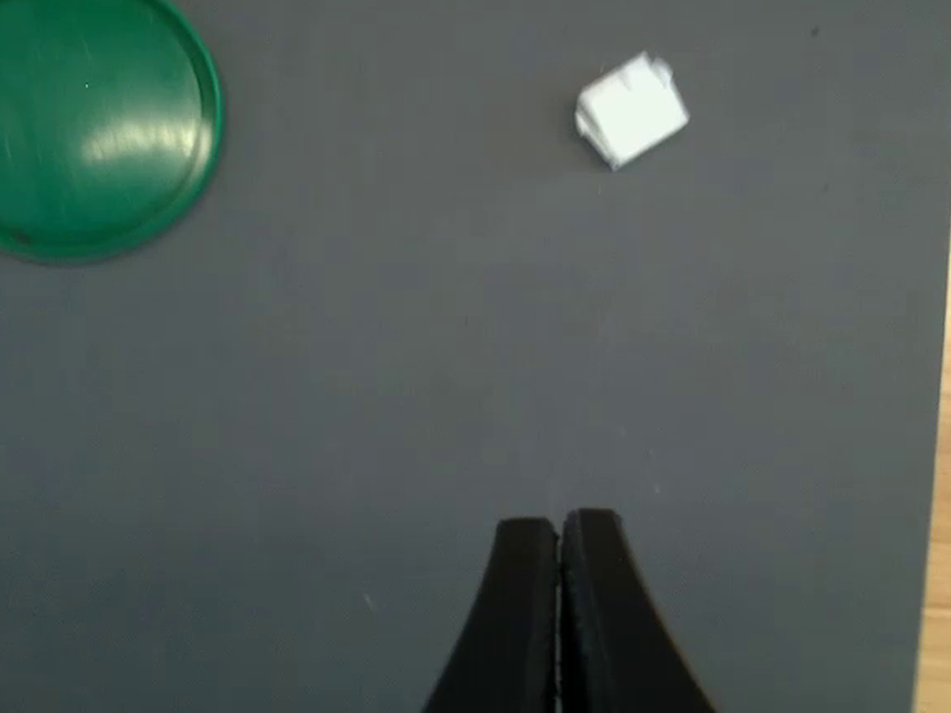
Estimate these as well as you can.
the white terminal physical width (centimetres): 3.0
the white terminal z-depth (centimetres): 29.6
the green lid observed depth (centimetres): 30.1
